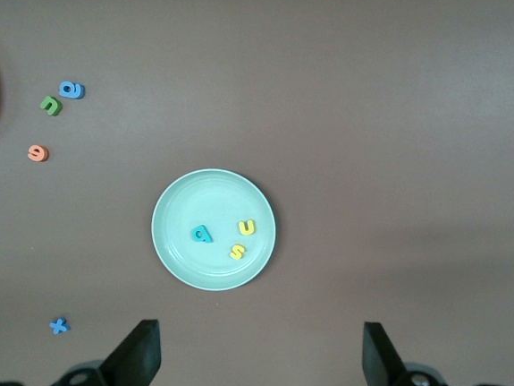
- lateral and vertical end effector move to the round pale mint-green plate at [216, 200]: 100 millimetres to the left and 19 millimetres up
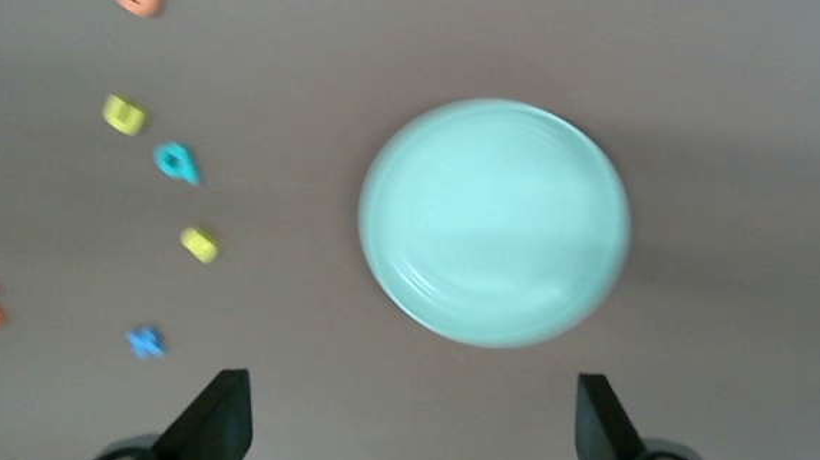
- lateral and vertical end effector move to the round pale mint-green plate at [495, 211]: 45 millimetres to the right and 6 millimetres up
